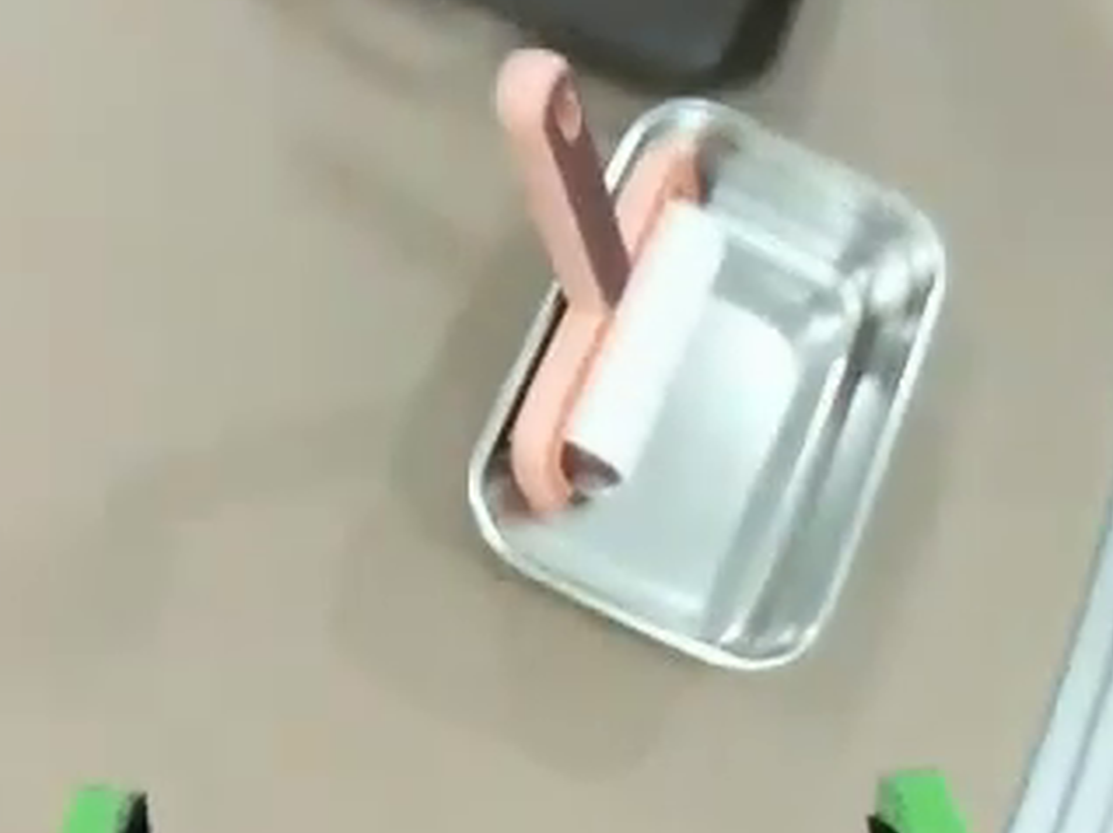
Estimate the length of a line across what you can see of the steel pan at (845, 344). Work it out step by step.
Real span ~ 18.5 cm
Edges: (610, 619), (831, 158)
Apparent span = sqrt((831 - 610)**2 + (619 - 158)**2) = 511 px
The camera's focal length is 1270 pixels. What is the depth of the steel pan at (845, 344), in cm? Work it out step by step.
Depth = focal length * real span / apparent span = 1270 * 18.5 / 511 = 46.0 cm
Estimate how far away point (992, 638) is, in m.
0.47
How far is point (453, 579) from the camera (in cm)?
44.4
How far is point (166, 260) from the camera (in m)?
0.46
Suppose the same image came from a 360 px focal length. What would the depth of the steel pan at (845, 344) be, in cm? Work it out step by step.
Depth = focal length * real span / apparent span = 360 * 18.5 / 511 = 13.0 cm
